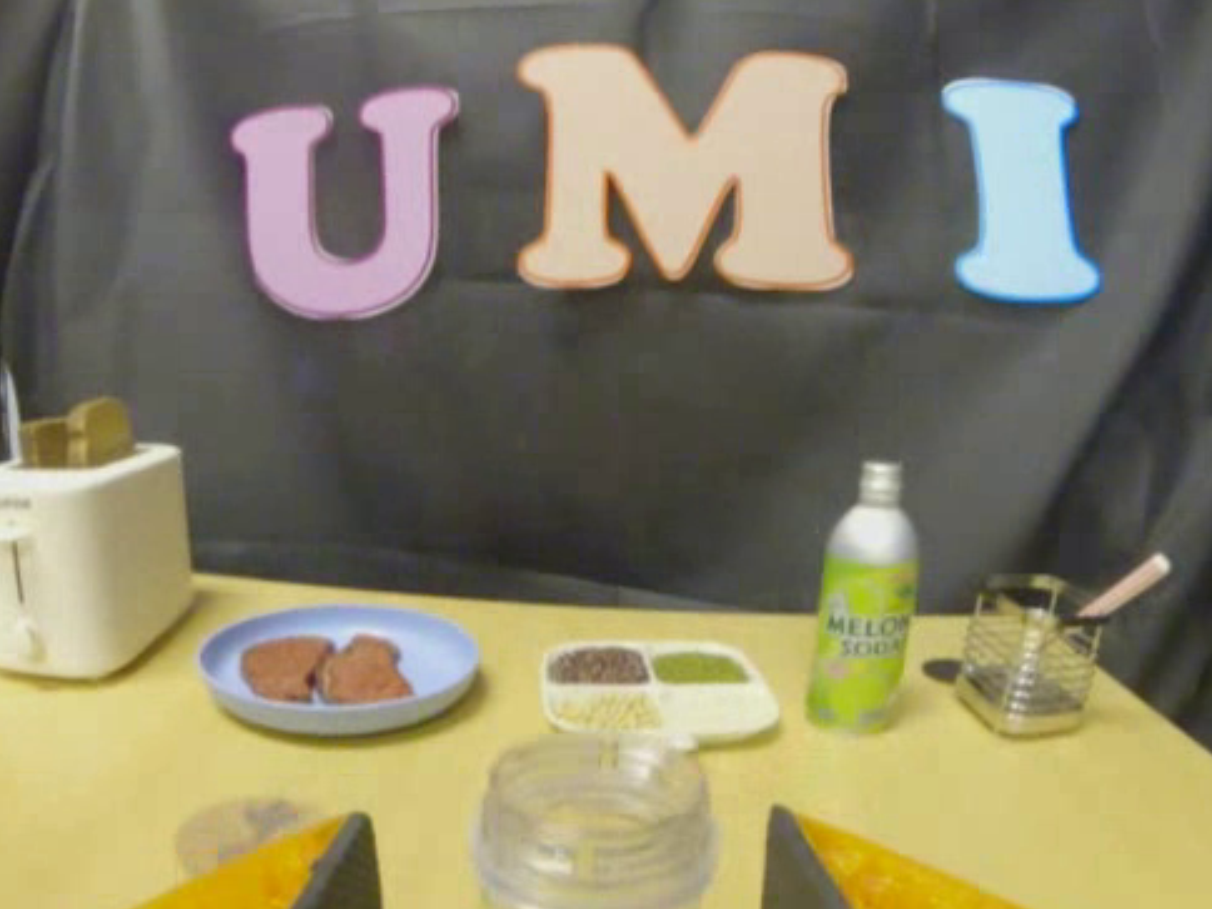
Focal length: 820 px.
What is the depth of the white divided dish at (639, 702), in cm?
53.8
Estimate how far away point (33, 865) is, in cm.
27.9
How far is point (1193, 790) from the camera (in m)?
0.378
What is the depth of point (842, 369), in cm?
79.3
